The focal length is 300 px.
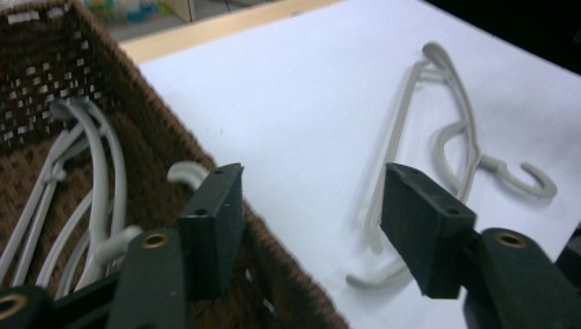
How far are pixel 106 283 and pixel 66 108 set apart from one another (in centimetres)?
32.9

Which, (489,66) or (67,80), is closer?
(67,80)

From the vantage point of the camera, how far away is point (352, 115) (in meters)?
0.39

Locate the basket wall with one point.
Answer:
(158, 129)

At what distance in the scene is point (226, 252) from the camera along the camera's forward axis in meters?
0.08

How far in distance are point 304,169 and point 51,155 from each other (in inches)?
9.85

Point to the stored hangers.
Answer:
[102, 158]

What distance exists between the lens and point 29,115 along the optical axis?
0.30 metres

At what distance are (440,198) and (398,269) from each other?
0.21 meters

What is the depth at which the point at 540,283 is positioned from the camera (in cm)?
5.4

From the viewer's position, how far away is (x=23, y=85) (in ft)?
0.93

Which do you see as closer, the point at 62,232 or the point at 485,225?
the point at 62,232

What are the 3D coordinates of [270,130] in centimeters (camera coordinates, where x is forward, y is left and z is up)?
(35.6, 2.4, 4.1)

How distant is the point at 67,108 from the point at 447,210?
36.6cm

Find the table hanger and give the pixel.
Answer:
[541, 187]

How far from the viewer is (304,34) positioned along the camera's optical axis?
0.50m

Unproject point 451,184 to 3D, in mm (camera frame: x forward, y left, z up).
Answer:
(332, -180, -22)

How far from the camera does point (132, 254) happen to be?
63 mm

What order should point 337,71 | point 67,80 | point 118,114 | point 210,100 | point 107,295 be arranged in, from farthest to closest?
1. point 337,71
2. point 210,100
3. point 118,114
4. point 67,80
5. point 107,295

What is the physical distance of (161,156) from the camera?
300 mm
